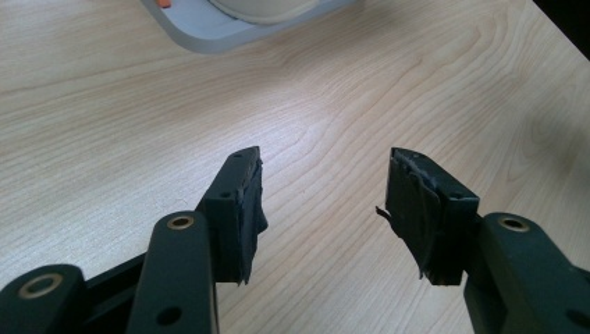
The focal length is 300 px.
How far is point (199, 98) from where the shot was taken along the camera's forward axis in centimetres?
17.6

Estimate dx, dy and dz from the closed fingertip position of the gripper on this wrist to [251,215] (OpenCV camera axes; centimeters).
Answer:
(-2.2, 1.2, -2.5)

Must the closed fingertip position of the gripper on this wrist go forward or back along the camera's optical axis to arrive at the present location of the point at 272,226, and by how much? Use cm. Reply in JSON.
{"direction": "forward", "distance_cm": 5.0}

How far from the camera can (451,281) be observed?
81mm

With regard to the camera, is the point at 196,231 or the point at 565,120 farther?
the point at 565,120

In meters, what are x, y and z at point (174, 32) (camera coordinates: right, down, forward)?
(-0.072, -0.080, 0.179)

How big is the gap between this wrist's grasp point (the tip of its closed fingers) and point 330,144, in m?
0.090

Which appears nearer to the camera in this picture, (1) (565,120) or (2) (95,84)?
(2) (95,84)

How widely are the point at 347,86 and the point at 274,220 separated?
0.120 metres

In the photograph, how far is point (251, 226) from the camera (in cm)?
8.7

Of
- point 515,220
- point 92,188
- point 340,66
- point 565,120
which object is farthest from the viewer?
point 565,120

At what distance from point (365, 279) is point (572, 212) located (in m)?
0.240

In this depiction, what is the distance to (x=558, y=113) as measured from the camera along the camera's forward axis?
34.3 cm

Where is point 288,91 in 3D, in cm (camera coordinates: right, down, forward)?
(-0.4, -5.1, 20.3)

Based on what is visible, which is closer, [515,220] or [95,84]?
[515,220]

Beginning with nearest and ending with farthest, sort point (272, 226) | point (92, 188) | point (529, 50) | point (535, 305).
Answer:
point (535, 305) < point (92, 188) < point (272, 226) < point (529, 50)

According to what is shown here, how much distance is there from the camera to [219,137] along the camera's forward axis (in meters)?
0.171

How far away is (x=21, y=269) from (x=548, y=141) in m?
0.420

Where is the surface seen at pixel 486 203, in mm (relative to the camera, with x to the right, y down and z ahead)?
(149, 29, 234)

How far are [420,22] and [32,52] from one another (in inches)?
12.40

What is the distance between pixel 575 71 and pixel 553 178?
232mm

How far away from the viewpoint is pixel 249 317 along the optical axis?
0.459ft

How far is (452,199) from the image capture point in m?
0.072

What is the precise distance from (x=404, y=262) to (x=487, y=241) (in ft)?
0.411

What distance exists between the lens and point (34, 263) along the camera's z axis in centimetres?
11.9

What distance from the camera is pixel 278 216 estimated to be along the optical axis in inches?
6.51

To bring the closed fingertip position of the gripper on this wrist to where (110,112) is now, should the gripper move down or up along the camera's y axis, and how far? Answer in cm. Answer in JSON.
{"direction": "up", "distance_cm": 3.0}
